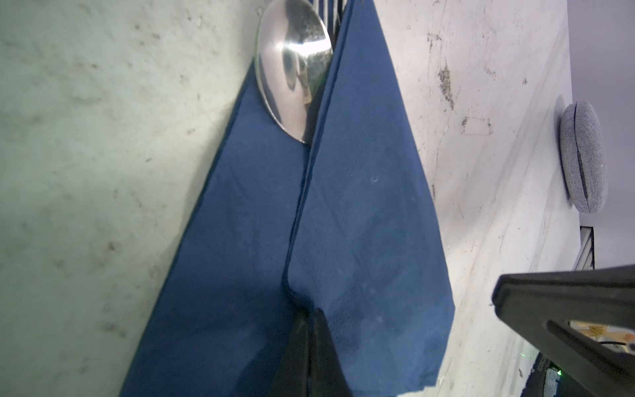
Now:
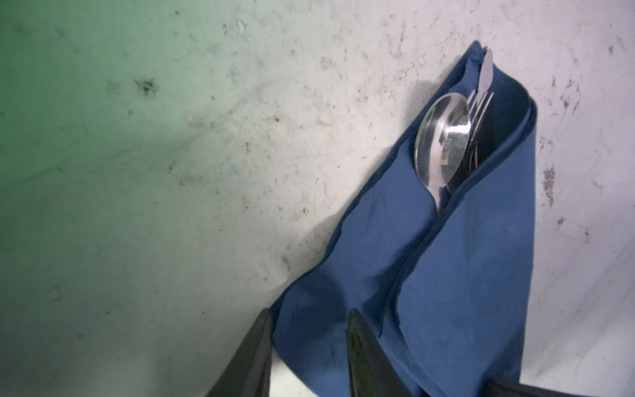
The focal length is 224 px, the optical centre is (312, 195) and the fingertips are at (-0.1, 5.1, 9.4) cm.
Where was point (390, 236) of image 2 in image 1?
[270, 223]
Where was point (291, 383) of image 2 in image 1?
out of view
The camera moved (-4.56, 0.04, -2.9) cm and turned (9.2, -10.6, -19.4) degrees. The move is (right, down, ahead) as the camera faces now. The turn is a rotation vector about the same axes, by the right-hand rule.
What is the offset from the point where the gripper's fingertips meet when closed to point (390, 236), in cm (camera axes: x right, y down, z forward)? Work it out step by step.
In image 1: (270, 223)
Lens distortion: small
Corrected for the turn = (270, 223) rotated by (-9.2, 10.6, 19.4) degrees = (298, 250)
Disparity in x = 298 - 390 = -92 px
Pixels from centre = 298 - 312 = -14 px
Depth = (focal length × move right - pixels from centre × move ahead) / disparity = (224 × (-4.56) - (-14) × (-2.9)) / (-92) = (-1021.44 - 40.6) / (-92) = -1062.04 / (-92) = 11.5 cm
Right of the camera ≈ 4.0 cm
Down from the camera ≈ 1.9 cm
Offset = (right, down, depth) - fingertips = (4.0, 1.9, 11.5) - (-0.1, 5.1, 9.4) = (4.1, -3.2, 2.1) cm
Would closing now pinch that exact spot? no
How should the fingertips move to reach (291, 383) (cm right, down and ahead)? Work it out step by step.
In image 1: out of view, so can't triangulate
Estimated depth ≈ 10.3 cm
Right of the camera ≈ -0.9 cm
Down from the camera ≈ 8.1 cm
Offset = (right, down, depth) - fingertips = (-0.9, 8.1, 10.3) - (-0.1, 5.1, 9.4) = (-0.8, 3.0, 0.9) cm
Would closing now pinch that exact spot? no
